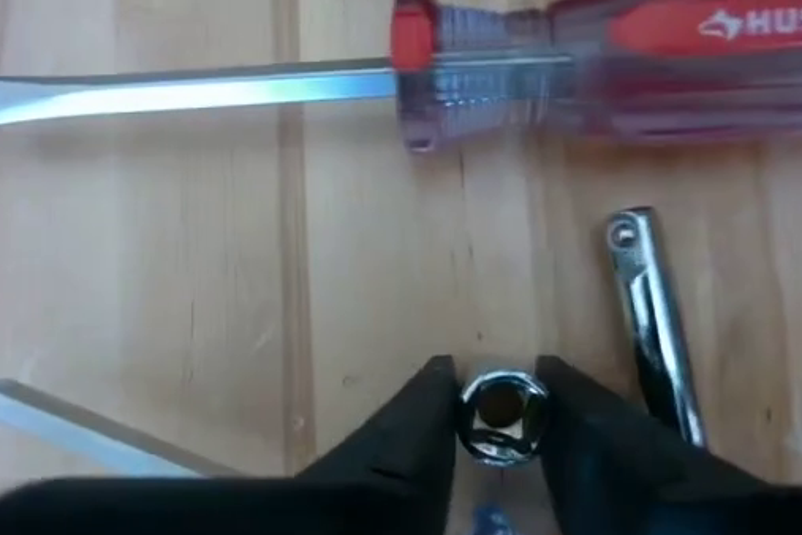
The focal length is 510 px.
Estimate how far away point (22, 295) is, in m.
0.12
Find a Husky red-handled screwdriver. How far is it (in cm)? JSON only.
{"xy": [652, 64], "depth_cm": 8.6}
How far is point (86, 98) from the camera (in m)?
0.10
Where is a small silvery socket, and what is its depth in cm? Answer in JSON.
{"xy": [497, 417], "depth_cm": 9.4}
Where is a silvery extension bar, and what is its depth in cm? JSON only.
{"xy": [652, 333], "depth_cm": 10.4}
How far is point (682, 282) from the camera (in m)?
0.11
